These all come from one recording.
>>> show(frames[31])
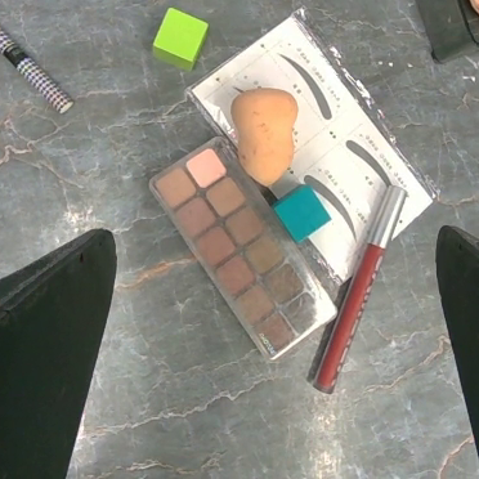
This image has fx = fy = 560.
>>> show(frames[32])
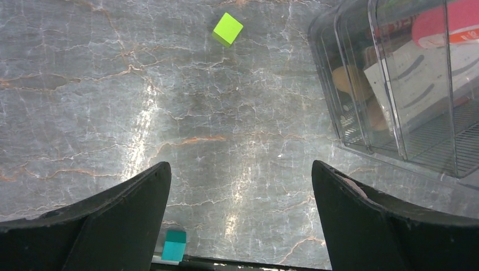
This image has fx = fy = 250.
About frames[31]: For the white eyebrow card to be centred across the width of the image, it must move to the left.
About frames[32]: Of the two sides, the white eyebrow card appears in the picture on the right.
